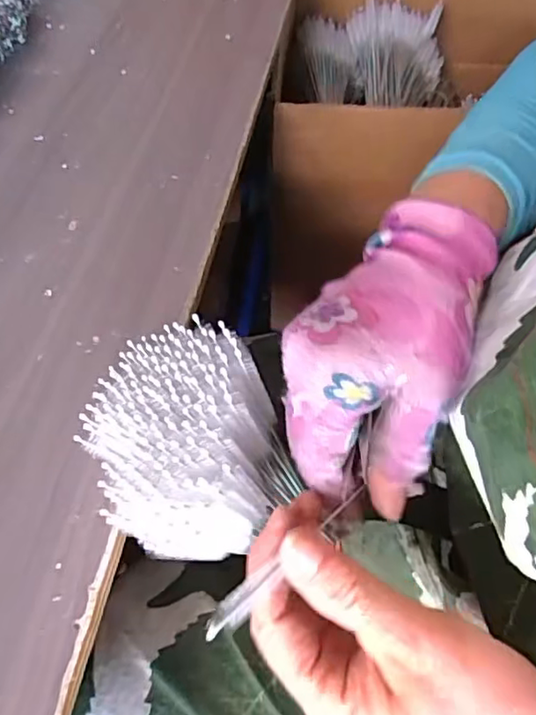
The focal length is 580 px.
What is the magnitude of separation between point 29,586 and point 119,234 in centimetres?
23.1

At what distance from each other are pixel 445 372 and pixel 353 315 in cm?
4.5

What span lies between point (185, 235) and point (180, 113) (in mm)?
141

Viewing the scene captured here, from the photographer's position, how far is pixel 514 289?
0.254 metres

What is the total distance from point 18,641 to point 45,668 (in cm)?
1.8

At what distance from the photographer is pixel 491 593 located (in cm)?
27.6

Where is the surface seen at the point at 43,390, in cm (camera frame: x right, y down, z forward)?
(-13.2, 1.8, 34.5)

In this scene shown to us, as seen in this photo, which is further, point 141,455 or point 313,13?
point 313,13

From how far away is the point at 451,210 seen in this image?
0.839 ft

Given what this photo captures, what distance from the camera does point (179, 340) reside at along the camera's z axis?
301 millimetres

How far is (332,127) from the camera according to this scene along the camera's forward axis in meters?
0.561

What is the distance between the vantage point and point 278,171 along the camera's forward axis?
24.62 inches

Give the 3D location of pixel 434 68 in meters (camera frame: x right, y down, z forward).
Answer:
(0.213, -0.371, 0.715)

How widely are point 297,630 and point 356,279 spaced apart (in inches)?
5.61

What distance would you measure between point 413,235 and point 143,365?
5.87 inches

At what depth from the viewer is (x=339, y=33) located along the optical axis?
2.337 ft

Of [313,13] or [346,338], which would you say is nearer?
[346,338]

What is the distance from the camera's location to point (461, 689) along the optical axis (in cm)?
20.7

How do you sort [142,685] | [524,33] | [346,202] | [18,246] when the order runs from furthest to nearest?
[524,33] → [346,202] → [18,246] → [142,685]

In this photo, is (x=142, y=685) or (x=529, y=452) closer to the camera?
(x=529, y=452)

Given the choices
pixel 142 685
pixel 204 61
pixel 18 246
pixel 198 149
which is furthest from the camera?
pixel 204 61

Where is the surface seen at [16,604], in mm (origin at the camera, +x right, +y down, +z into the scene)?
(-120, 116, 288)

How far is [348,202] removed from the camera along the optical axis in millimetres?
652
